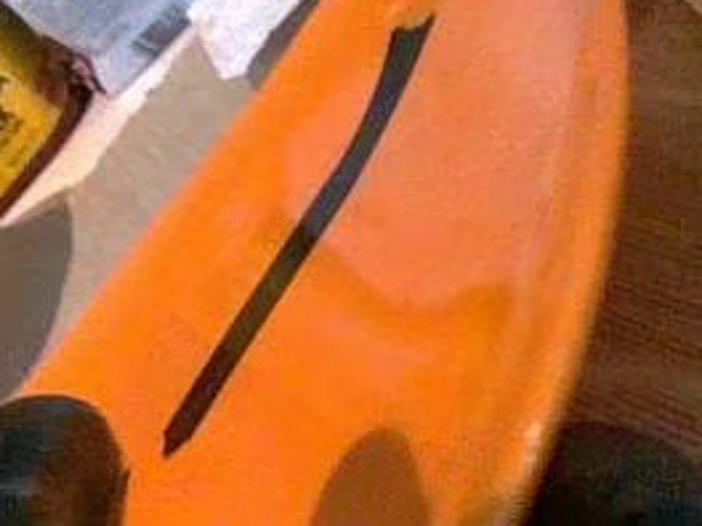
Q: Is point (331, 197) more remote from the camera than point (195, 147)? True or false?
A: False.
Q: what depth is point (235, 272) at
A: 9.2 in.
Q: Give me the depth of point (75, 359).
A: 10.8 in.
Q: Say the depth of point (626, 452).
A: 3.6 in.
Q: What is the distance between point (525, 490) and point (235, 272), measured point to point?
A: 5.9 in.
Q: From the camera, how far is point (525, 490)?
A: 3.6 in.
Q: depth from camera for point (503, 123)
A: 6.5 in.
